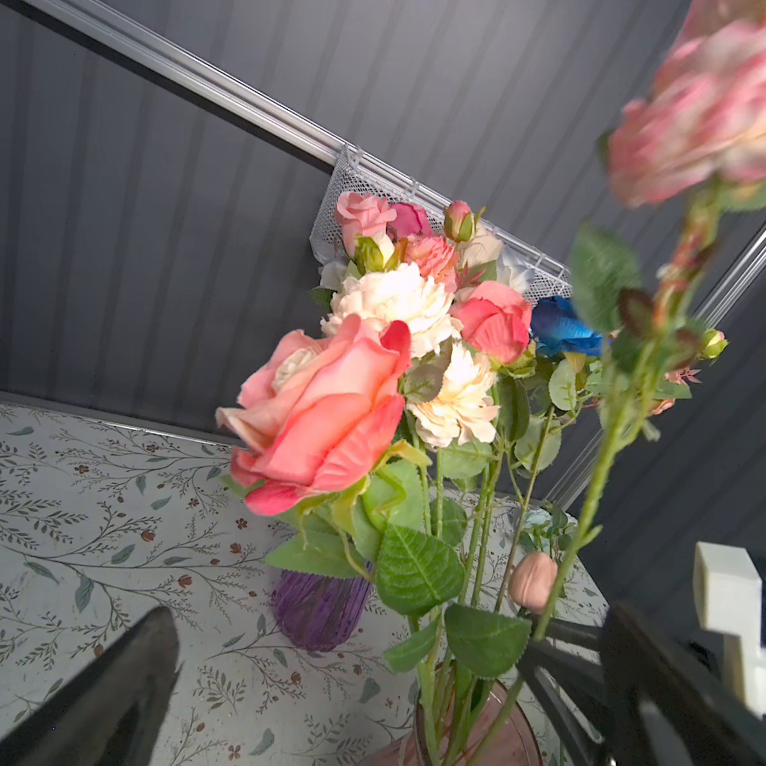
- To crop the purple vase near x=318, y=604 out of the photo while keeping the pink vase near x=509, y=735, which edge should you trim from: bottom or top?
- Top.
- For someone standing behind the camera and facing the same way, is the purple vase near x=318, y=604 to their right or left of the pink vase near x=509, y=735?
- Left.
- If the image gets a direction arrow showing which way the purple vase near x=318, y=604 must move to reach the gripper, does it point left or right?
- Right.
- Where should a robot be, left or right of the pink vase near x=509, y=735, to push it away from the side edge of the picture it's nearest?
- Right.
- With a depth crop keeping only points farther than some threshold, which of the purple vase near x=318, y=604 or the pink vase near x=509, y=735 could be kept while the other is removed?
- The purple vase.
